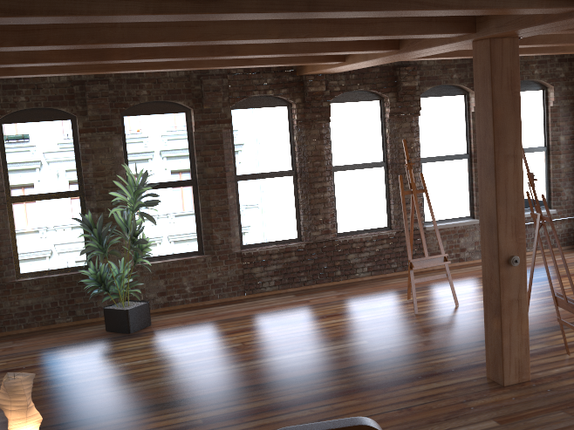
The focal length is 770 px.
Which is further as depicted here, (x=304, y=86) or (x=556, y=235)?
(x=304, y=86)

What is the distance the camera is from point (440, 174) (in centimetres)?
1202

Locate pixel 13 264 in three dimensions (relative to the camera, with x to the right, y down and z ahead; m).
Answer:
(-3.49, 0.64, 10.17)

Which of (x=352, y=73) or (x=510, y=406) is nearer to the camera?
(x=510, y=406)

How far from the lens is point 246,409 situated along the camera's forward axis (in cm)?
687

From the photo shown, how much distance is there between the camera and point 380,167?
460 inches

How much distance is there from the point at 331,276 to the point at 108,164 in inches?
140

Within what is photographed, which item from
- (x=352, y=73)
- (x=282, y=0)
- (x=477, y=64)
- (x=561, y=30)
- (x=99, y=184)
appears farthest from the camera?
(x=352, y=73)

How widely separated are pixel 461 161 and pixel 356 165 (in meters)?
1.83

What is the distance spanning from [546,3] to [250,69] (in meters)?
6.27

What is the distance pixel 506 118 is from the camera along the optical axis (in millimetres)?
6556

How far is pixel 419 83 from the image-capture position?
1152cm

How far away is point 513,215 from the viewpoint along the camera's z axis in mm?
6675

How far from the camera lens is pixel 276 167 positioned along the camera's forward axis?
11.2m

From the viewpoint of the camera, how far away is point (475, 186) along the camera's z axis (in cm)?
1214

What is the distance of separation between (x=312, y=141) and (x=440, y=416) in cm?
562

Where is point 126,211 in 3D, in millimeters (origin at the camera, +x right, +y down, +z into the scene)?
(-2097, -46, 10297)

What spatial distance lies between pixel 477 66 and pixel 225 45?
232 cm

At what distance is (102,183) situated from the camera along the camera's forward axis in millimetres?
10332

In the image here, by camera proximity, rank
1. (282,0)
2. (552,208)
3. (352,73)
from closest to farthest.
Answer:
1. (282,0)
2. (352,73)
3. (552,208)

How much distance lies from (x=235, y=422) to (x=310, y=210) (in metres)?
5.06

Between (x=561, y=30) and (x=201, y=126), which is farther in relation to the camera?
(x=201, y=126)

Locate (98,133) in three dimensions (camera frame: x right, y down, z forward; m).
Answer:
(-2.44, -1.06, 10.25)
